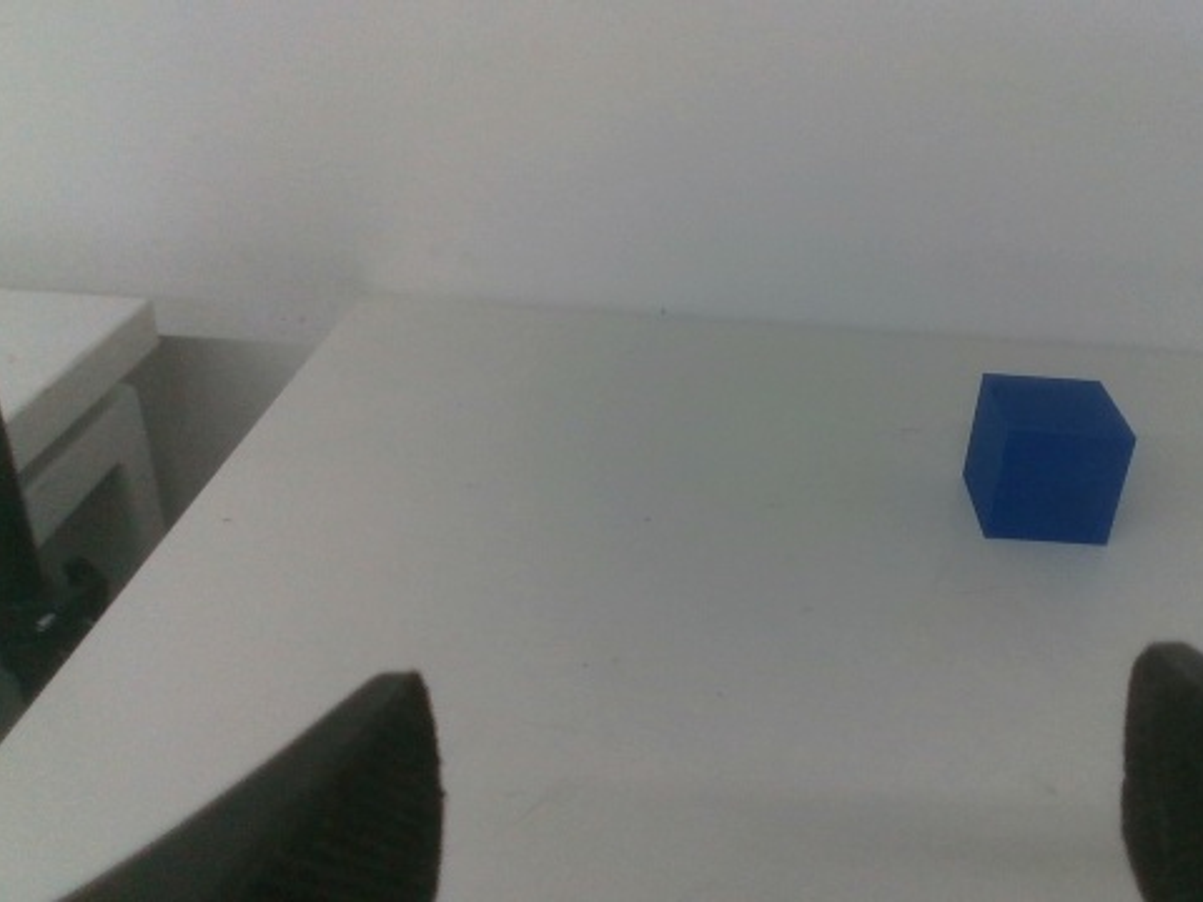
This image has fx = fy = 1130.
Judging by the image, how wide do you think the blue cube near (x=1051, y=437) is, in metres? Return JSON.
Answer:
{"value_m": 0.07}
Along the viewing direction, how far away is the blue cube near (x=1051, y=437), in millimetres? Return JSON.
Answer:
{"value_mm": 437}
